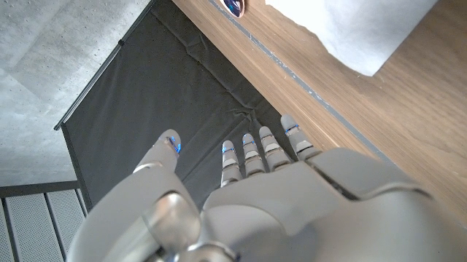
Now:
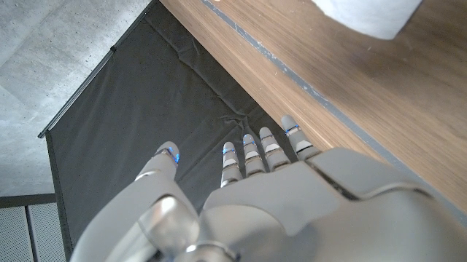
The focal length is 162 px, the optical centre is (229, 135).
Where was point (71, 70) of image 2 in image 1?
[81, 64]
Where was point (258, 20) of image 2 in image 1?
[273, 37]
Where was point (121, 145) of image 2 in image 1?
[137, 136]
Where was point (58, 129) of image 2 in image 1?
[72, 122]
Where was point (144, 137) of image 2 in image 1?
[158, 129]
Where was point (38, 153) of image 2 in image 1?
[53, 144]
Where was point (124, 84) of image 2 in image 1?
[135, 78]
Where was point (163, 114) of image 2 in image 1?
[175, 107]
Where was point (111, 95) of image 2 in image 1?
[122, 89]
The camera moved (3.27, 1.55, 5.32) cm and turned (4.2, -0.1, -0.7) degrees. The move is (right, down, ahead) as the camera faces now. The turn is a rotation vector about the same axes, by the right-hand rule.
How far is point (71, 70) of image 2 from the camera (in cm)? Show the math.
In image 1: (81, 64)
Lens distortion: small, but non-square pixels can throw off triangulation
Depth ≈ 84.0 cm
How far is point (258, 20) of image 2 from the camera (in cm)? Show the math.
In image 1: (273, 37)
Lens distortion: small, but non-square pixels can throw off triangulation
Depth ≈ 20.5 cm
